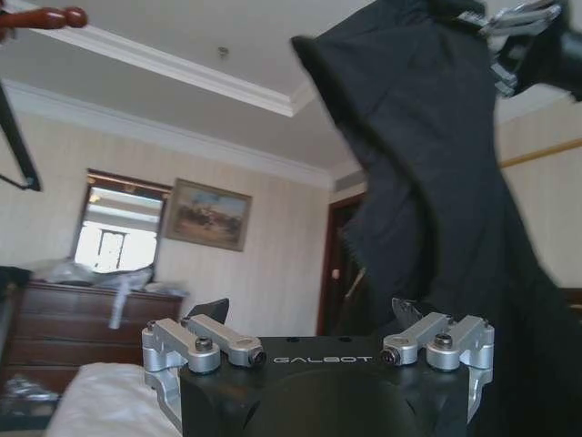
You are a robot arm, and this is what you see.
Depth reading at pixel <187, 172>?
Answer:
3.67 metres
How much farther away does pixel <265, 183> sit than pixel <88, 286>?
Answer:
1.25 metres
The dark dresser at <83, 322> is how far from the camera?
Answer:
2.69 metres
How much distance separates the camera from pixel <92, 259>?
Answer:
3.14 metres
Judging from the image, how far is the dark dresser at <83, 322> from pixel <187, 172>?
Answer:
1.68 metres
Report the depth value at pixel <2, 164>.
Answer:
2.99 metres
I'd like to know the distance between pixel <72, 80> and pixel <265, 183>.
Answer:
2.00 metres
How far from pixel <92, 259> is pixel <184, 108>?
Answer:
1.56 metres
